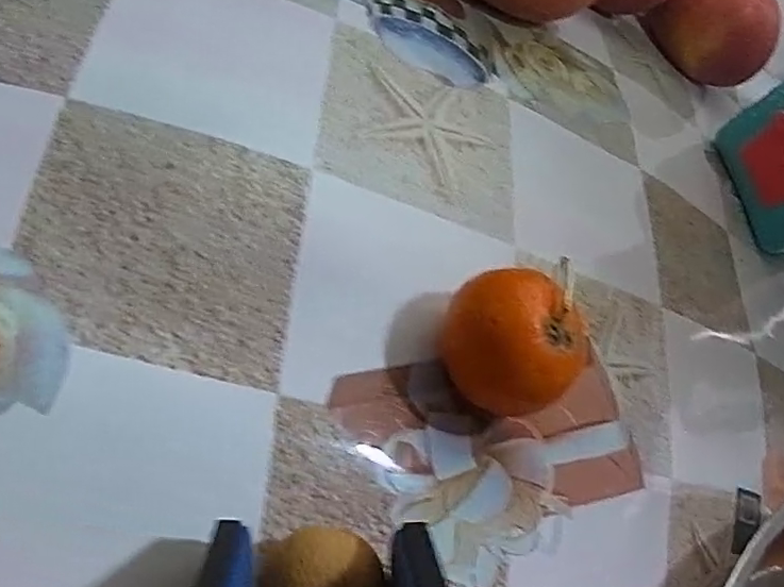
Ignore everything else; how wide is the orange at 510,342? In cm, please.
3.6cm

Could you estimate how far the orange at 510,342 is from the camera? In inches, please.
5.5in

